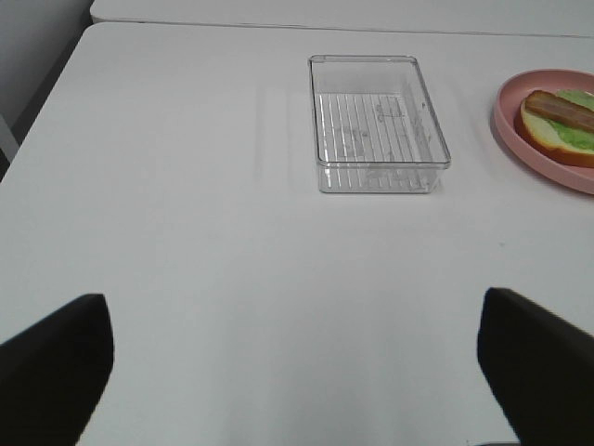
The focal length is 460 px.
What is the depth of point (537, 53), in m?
0.674
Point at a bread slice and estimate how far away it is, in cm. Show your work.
Pixel: (533, 127)
Endpoints: (517, 115), (587, 166)
Apparent size = √((587 − 517)² + (166 − 115)²) = 87 px
Actual size ≈ 9.4 cm
Depth = focal length × actual size ÷ apparent size = 460 × 9.4 ÷ 87 = 49.7 cm
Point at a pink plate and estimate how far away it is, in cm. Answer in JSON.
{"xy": [578, 178], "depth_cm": 47.7}
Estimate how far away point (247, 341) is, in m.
0.371
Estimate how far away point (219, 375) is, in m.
0.353
